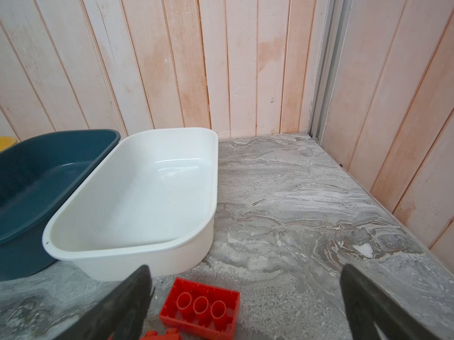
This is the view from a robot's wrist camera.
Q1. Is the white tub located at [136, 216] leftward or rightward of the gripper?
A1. Left, no doubt.

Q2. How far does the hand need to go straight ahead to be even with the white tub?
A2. It's 16cm.

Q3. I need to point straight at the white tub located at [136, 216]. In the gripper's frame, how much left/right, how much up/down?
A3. Shift 16cm to the left and 10cm down.

